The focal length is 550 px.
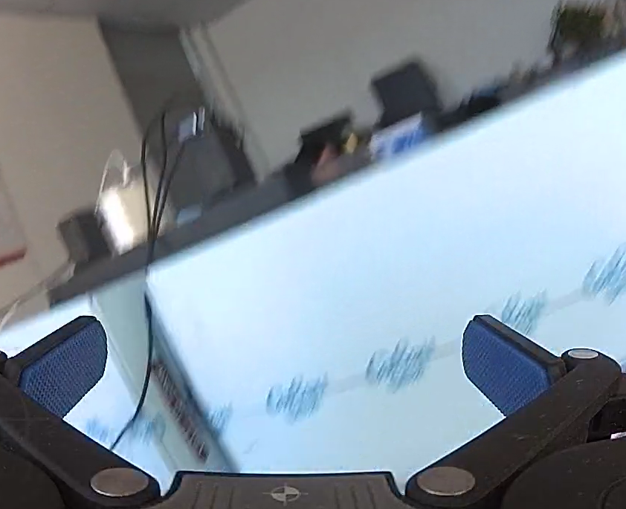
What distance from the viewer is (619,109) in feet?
1.118

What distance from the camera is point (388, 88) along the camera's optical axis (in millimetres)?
3503

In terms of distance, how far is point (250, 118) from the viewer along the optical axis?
4117 millimetres

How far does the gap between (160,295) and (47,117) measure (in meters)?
2.679

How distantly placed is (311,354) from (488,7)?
11.773ft

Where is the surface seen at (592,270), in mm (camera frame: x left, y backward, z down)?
(-202, -367, 17)

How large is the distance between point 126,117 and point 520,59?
2.609 meters

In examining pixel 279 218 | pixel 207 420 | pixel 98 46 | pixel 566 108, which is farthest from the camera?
pixel 98 46

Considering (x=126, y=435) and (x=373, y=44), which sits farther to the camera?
(x=373, y=44)

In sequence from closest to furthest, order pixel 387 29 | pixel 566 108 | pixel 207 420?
pixel 566 108
pixel 207 420
pixel 387 29

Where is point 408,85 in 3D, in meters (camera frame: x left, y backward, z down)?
(-0.631, -3.460, -1.089)

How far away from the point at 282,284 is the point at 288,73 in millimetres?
3766

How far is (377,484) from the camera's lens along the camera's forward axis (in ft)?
0.200

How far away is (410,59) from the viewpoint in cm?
359.9

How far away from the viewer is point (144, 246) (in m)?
0.535

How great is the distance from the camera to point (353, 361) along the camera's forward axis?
16.46 inches

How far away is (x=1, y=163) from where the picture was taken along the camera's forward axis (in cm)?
240.0

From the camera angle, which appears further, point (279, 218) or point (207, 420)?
point (207, 420)

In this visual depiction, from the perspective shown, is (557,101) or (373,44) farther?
(373,44)

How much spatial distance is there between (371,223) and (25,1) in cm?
299.9

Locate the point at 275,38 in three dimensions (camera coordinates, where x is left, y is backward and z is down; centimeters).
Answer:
(27.1, -390.1, -160.2)

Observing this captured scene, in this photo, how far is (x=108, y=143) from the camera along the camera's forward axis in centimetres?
308.9

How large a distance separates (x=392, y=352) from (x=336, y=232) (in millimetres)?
100
